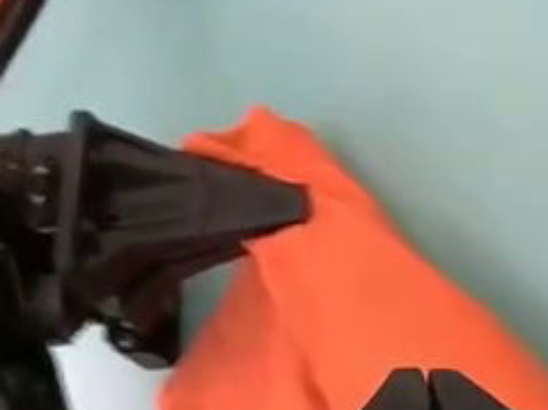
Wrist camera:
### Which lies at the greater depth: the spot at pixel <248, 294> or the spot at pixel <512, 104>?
The spot at pixel <248, 294> is farther.

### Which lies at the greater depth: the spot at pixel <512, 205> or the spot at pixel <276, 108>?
The spot at pixel <276, 108> is farther.

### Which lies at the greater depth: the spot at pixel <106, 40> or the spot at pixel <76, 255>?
The spot at pixel <106, 40> is farther.

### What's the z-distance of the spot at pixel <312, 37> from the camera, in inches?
It's 14.0 in away.

